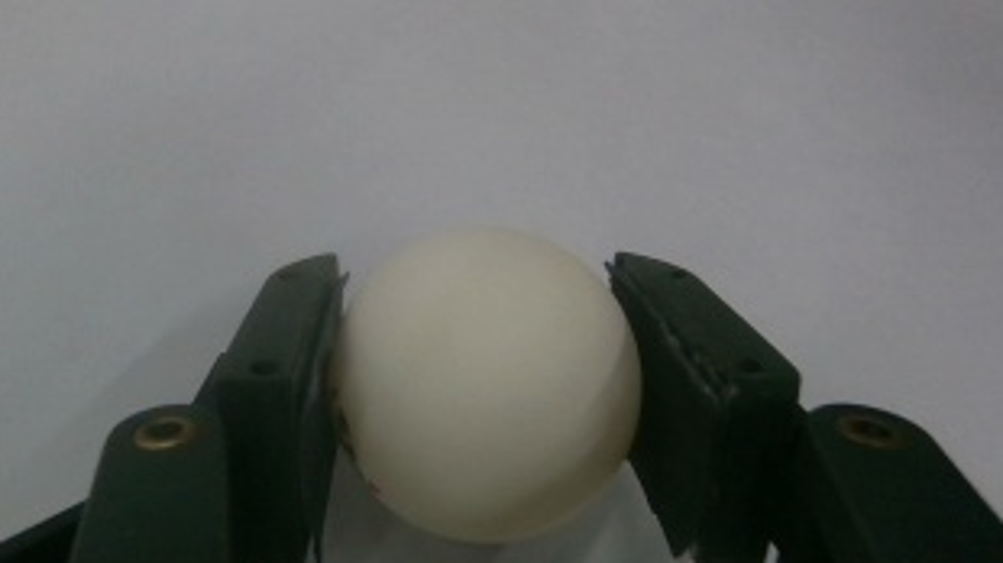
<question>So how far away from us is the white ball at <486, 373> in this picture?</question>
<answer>67 mm</answer>
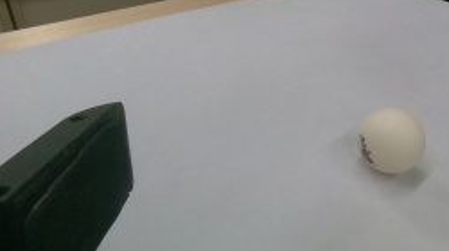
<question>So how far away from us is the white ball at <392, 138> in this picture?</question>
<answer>223 mm</answer>
